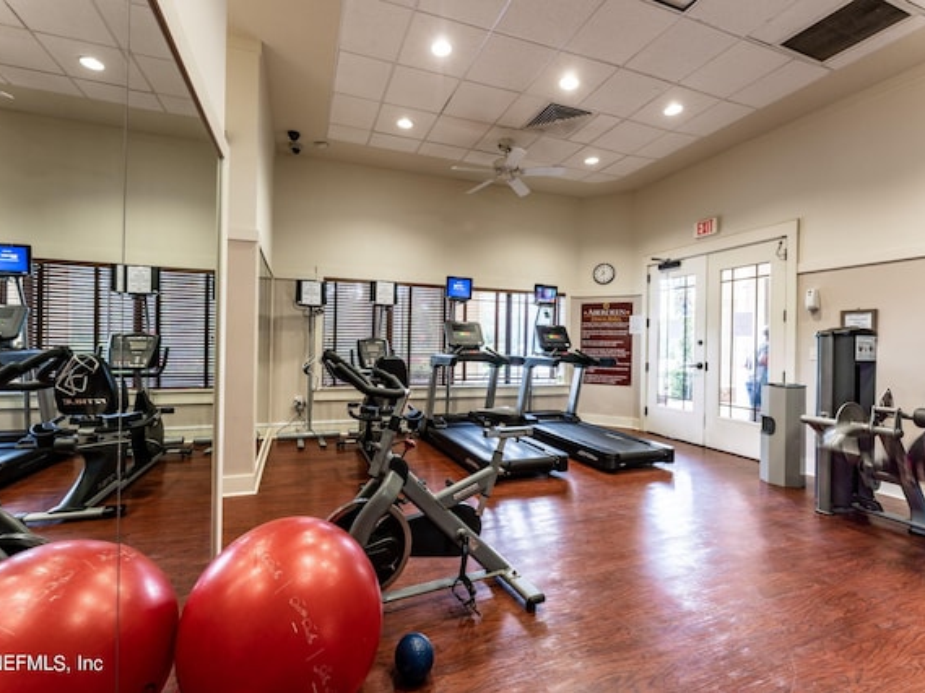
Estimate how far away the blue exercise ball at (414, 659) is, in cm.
158.9
